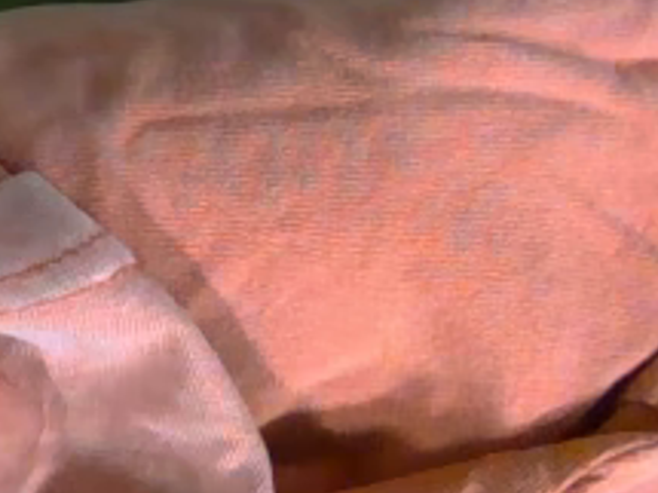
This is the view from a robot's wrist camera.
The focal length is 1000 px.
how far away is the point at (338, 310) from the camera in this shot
0.152 metres
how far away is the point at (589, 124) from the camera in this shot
0.163 metres
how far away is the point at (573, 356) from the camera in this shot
0.165 metres
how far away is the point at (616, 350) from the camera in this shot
0.168 metres
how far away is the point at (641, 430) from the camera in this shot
0.168 metres
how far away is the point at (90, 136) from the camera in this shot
0.137 metres
